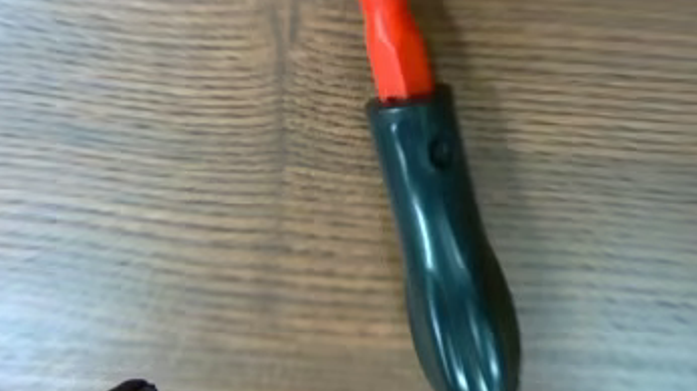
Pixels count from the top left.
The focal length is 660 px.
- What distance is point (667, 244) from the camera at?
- Approximately 5.6 inches.
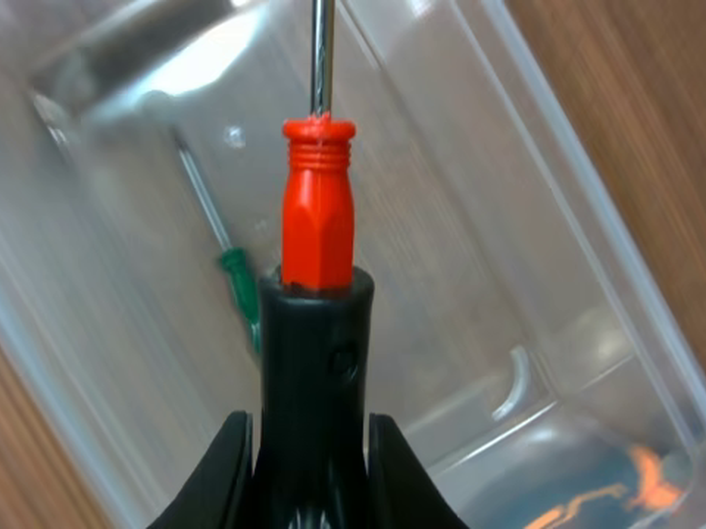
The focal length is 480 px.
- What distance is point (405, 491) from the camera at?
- Approximately 2.5 inches.
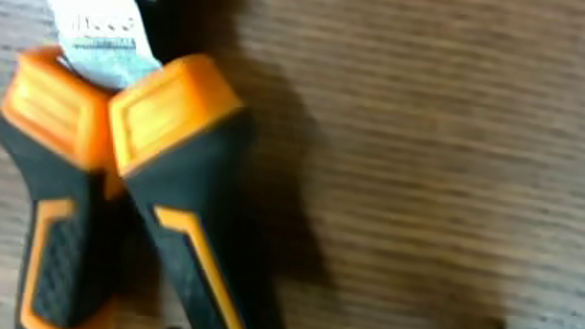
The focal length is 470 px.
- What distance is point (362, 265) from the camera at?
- Approximately 3.7 inches.
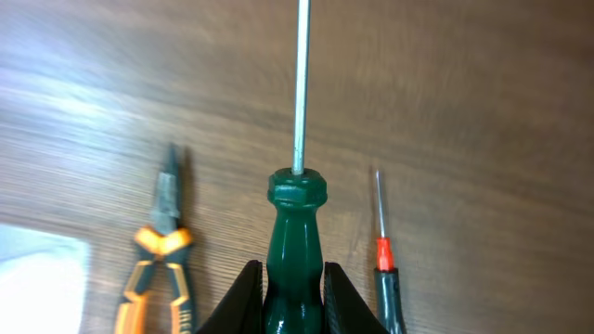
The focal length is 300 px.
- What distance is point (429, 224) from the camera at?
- Approximately 9.3 inches.
